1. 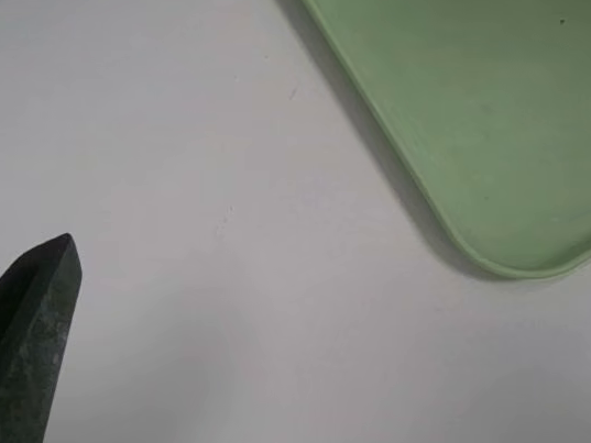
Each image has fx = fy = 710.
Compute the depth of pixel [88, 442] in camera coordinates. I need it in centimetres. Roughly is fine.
About 27 cm

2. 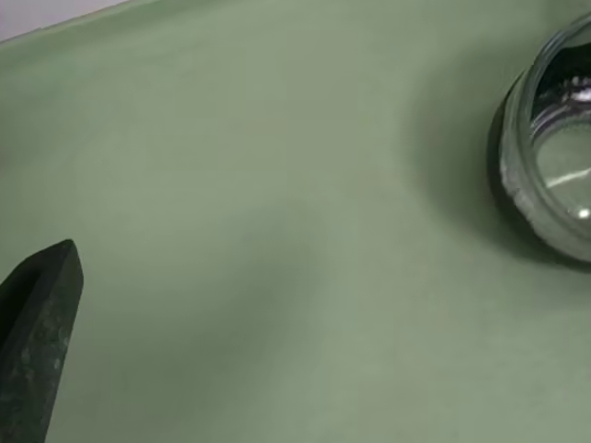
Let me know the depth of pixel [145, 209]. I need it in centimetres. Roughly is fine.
About 25 cm

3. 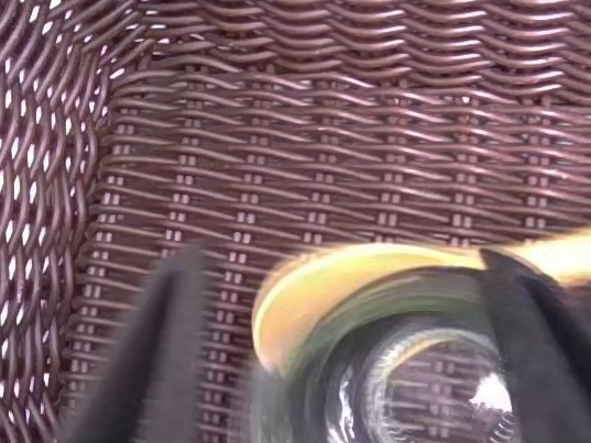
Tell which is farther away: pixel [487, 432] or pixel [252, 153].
Pixel [252, 153]

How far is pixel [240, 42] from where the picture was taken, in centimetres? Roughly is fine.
About 21 cm

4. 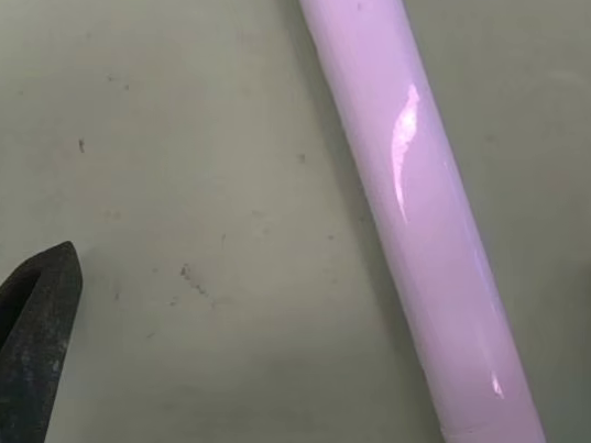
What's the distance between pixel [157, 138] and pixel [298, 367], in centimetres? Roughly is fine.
About 5 cm

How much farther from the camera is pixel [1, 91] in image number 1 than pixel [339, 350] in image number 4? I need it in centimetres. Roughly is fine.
18 cm

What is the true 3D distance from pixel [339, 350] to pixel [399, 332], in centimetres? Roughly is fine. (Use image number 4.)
About 1 cm

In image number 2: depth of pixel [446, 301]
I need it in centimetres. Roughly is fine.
About 24 cm

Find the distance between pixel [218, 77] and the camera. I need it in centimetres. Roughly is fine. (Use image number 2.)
About 26 cm

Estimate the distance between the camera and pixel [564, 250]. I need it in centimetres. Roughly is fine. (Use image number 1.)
About 28 cm

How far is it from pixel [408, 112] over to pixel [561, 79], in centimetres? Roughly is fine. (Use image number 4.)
About 3 cm

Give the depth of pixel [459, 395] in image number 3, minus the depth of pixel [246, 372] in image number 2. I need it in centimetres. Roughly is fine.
-6 cm

